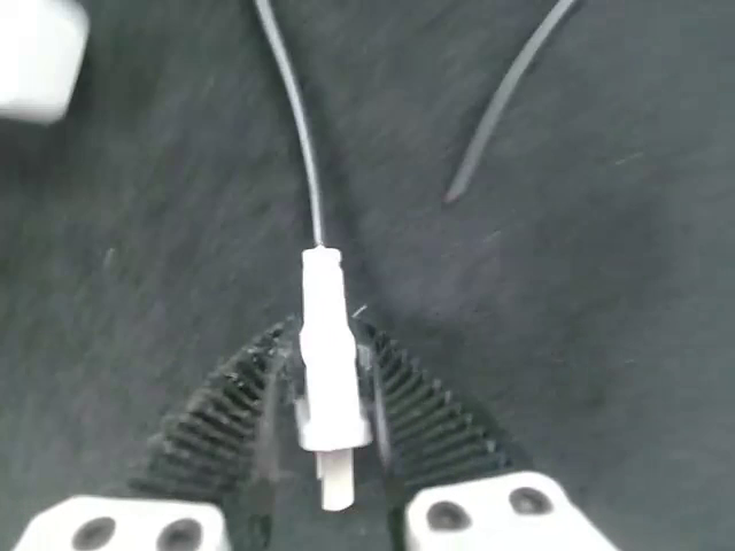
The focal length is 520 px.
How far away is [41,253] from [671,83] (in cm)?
16.4

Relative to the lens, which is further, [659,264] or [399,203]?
[659,264]

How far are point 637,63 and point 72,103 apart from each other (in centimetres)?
13.8

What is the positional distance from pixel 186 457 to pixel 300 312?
5.3cm

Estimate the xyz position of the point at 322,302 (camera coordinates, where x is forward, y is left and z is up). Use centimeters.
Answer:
(11.8, 0.9, -0.8)

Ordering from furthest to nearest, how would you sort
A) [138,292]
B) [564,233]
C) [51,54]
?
1. [564,233]
2. [138,292]
3. [51,54]

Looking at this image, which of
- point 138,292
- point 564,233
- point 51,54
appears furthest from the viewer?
point 564,233

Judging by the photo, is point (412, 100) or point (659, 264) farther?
point (659, 264)

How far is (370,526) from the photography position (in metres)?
0.16

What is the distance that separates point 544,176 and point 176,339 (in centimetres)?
10.4

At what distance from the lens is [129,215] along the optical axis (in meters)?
0.12

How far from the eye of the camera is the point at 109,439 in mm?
133

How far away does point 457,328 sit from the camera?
145 millimetres

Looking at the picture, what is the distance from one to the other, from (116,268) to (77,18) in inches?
2.12

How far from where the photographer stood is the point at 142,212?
4.75 inches

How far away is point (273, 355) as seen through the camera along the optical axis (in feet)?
0.38

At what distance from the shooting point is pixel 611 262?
5.93 inches

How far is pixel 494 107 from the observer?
0.13 metres

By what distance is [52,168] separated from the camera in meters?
0.12

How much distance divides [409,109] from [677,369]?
0.390 feet

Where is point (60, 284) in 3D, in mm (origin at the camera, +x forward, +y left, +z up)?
(121, 70, -4)

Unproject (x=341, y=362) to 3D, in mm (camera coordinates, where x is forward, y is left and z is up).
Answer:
(115, 4, -21)
